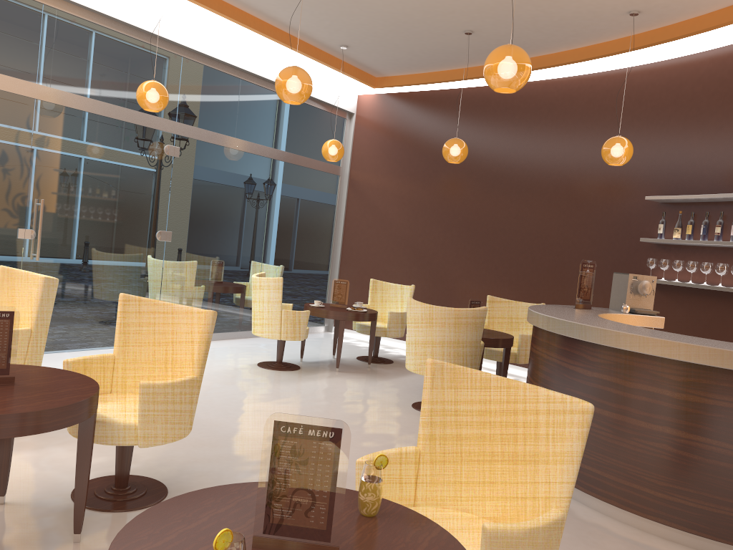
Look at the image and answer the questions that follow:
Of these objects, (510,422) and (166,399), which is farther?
(166,399)

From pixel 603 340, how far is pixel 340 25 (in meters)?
5.32

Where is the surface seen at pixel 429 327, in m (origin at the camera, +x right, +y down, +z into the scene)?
(0.55, 0.46, 5.55)

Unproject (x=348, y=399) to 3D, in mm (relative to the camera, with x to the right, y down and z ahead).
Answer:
(-169, 1159, 5889)

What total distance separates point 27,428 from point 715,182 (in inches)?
249

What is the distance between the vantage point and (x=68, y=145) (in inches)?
252

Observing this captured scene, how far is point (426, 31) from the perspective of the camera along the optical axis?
24.3ft

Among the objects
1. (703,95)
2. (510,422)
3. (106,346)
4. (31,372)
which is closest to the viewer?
(510,422)

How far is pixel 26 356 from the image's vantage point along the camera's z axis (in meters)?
4.12

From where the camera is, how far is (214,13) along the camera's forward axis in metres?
7.23

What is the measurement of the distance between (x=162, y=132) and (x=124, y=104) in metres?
0.55

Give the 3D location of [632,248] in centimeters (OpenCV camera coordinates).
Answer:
(298, -29, 712)

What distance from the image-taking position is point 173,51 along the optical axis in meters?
7.27

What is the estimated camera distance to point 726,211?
617cm

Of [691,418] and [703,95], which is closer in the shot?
[691,418]

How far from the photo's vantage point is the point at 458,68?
28.6ft

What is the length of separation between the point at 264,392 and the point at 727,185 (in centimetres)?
488

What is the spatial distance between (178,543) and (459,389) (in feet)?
4.19

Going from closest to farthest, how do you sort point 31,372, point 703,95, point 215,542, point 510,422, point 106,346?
point 215,542
point 510,422
point 31,372
point 703,95
point 106,346

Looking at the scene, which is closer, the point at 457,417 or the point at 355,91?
the point at 457,417

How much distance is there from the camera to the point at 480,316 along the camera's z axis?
18.2ft

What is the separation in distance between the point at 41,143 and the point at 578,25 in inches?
221

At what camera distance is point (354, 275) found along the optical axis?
999 cm
